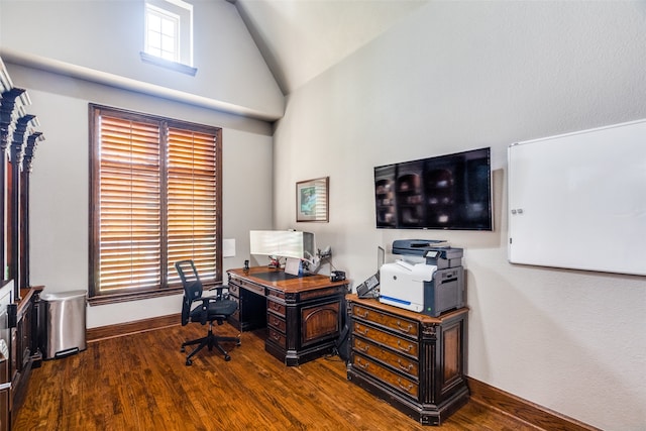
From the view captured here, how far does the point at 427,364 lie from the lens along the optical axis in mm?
2199

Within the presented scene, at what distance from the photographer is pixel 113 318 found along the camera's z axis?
380cm

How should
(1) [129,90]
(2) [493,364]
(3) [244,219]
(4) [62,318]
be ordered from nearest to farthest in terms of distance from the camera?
(2) [493,364], (4) [62,318], (1) [129,90], (3) [244,219]

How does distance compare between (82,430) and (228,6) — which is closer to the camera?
(82,430)

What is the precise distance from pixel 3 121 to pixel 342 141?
116 inches

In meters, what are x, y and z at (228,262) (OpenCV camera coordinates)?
(-1.45, 0.73, 4.70)

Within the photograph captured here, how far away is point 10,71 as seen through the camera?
3.23 meters

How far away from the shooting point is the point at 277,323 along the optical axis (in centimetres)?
320

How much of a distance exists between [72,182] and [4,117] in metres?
1.56

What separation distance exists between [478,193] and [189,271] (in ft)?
12.4

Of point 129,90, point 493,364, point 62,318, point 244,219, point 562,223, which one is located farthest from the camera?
point 244,219

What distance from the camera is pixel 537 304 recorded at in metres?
2.15

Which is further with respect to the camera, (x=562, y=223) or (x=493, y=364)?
(x=493, y=364)

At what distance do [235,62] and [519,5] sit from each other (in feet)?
11.5

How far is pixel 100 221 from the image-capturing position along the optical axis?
12.3ft

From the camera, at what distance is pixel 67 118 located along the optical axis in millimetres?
3525

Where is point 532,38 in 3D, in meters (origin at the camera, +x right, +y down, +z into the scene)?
(1.49, -1.25, 2.17)

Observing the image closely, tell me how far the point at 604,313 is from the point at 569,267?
306 mm

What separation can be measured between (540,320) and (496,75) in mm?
1844

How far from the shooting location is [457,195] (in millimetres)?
2520

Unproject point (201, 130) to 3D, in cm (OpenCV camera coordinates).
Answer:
(-178, -124, 448)

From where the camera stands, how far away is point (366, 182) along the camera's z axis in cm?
342

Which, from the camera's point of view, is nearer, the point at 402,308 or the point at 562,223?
the point at 562,223
